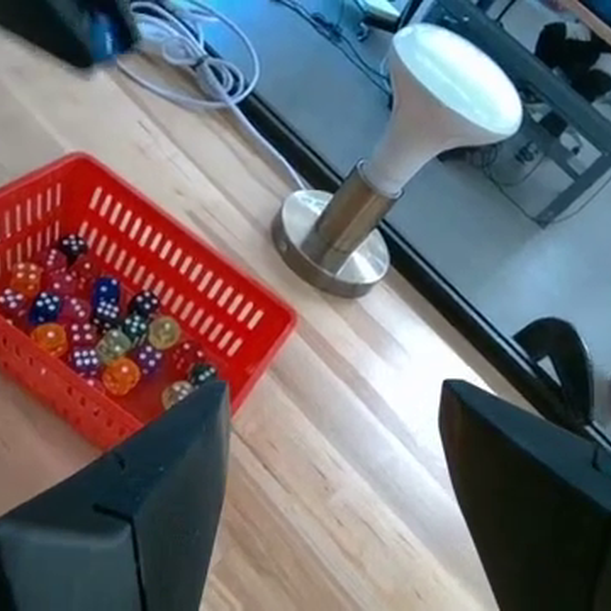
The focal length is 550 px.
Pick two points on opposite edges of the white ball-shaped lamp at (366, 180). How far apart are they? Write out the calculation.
True size ≈ 19.3 cm
Edge pixels: (289, 266), (483, 52)
Size in pixels = √((483 - 289)² + (266 - 52)²) = 289 px
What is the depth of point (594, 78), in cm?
289.8
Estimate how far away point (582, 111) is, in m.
2.753
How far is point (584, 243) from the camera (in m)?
2.911
